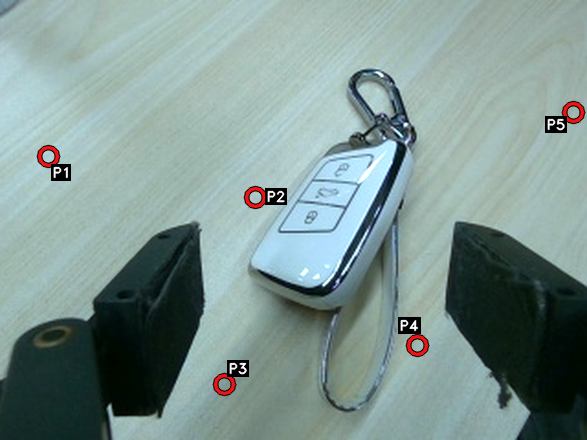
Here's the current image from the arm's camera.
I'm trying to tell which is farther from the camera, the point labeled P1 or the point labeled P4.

The point labeled P1, by depth.

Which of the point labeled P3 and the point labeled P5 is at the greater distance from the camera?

The point labeled P5 lies farther out.

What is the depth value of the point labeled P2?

I'd estimate 16.3cm.

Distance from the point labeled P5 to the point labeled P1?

I'd say 23.4cm.

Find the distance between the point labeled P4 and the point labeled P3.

7.0cm

